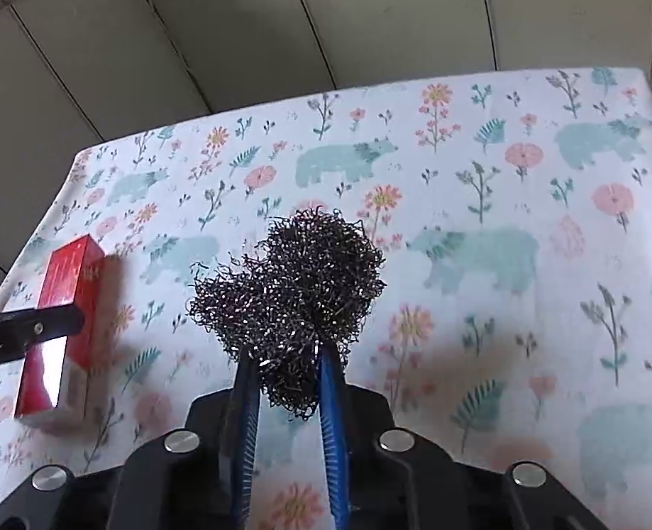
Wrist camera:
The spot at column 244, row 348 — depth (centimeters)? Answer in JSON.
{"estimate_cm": 13.8}
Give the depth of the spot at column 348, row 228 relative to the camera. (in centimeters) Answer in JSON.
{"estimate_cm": 15.2}
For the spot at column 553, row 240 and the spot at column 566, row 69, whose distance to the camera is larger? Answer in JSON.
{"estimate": "spot at column 566, row 69"}
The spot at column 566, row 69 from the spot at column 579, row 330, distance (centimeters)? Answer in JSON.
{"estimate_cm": 18.7}
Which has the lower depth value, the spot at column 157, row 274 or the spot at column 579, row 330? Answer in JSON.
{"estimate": "spot at column 579, row 330"}
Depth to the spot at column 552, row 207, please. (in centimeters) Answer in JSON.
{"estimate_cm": 20.3}
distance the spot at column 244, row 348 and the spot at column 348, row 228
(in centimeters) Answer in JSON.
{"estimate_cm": 5.4}
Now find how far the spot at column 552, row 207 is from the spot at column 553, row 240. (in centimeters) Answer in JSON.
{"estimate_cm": 2.2}
